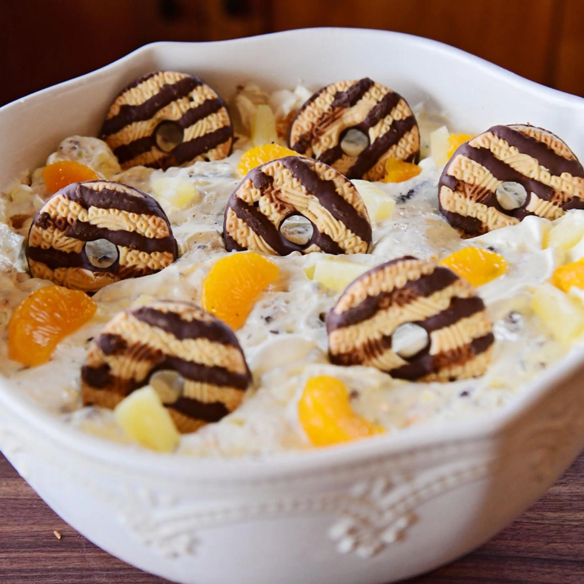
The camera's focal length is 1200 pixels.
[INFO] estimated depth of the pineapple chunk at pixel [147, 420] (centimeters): 38
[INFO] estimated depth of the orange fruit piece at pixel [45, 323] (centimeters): 43
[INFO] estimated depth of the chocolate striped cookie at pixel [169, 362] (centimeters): 39
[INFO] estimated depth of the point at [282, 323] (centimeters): 44
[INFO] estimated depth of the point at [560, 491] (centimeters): 45
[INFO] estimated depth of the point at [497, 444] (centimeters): 35
